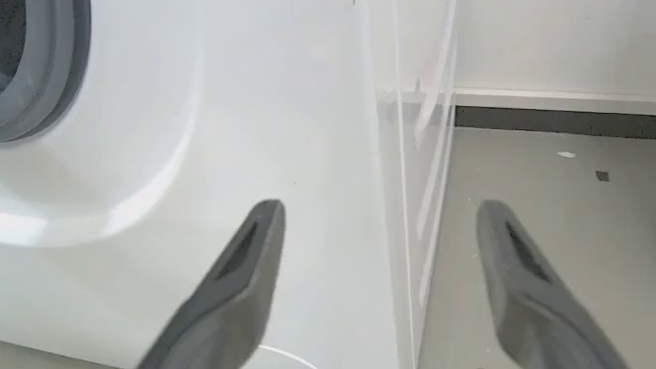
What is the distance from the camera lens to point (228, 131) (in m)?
0.25

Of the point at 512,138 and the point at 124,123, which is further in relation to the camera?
the point at 512,138

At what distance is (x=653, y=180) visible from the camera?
2.145 feet

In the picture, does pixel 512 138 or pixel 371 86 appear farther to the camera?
pixel 512 138

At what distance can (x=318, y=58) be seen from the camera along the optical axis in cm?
20.4

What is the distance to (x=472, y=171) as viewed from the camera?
2.392ft

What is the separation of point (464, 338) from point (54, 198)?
1.363ft

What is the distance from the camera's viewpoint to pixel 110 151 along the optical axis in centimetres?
32.0

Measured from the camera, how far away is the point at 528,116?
753 millimetres

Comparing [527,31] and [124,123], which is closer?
[124,123]

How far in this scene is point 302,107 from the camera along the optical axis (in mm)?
224

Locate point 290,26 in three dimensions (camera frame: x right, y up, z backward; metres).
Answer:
(-0.015, 0.064, -0.198)

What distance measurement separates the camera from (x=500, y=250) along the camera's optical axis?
0.299ft

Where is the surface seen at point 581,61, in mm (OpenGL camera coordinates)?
(364, 178, -670)

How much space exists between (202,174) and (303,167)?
0.06 m

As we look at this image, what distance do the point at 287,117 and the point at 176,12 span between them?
0.231 ft

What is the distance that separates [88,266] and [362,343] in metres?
0.22

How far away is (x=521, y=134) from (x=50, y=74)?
2.221 ft

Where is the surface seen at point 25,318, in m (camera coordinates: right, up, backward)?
(-0.305, -0.136, -0.515)

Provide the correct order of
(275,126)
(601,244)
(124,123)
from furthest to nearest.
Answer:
(601,244) → (124,123) → (275,126)

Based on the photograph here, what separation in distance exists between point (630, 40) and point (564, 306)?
0.70 metres

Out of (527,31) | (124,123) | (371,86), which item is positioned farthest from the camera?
(527,31)

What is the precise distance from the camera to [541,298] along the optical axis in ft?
0.26
